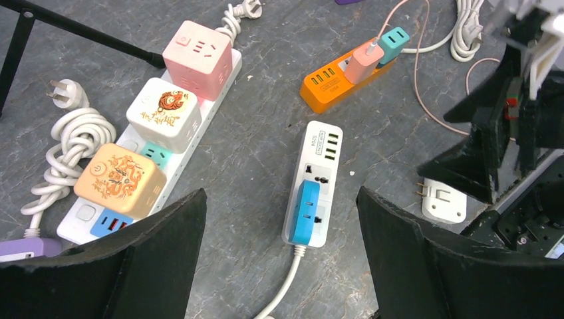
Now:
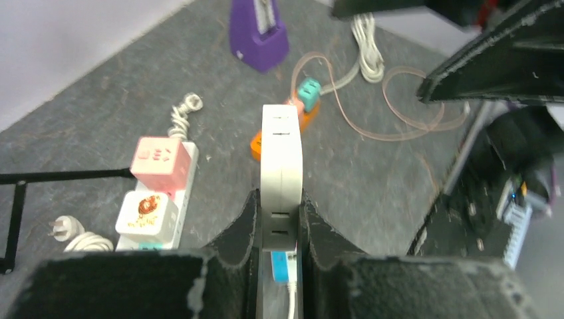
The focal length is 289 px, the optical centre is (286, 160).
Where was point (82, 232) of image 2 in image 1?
[85, 105]
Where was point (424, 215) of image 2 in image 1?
[465, 226]
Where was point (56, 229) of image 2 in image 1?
[57, 91]
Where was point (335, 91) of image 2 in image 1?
[417, 54]
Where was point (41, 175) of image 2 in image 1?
[55, 16]
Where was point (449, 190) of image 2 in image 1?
[501, 208]
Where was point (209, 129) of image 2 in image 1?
[260, 45]
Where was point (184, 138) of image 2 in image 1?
[231, 43]
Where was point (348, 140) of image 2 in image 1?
[410, 114]
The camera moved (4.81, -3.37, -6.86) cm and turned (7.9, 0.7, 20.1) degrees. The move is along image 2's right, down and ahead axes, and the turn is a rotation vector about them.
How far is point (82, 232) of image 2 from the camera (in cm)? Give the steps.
Same point in image 1: (85, 105)
Lens distortion: small
Without the rotation = (85, 105) rotated by (-7.9, -0.7, -20.1) degrees = (80, 218)
Shift in y = 218 − 232 = -14 px
Pixels from centre = 218 − 160 = 58 px
Depth = (focal length × move down − pixels from centre × move ahead) / shift = (289 × (-3.37) − 58 × (-6.86)) / (-14) = (-973.93 − (-397.88)) / (-14) = -576.05 / (-14) = 41.1 cm
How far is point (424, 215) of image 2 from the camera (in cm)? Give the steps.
Same point in image 1: (465, 226)
Lens distortion: small
Without the rotation = (465, 226) rotated by (-7.9, -0.7, -20.1) degrees = (484, 200)
Shift in x = 484 − 424 = 60 px
Pixels from centre = 484 − 286 = 198 px
Depth = (focal length × move right − pixels from centre × move ahead) / shift = (289 × 4.81 − 198 × (-6.86)) / 60 = (1390.09 − (-1358.28)) / 60 = 2748.37 / 60 = 45.8 cm
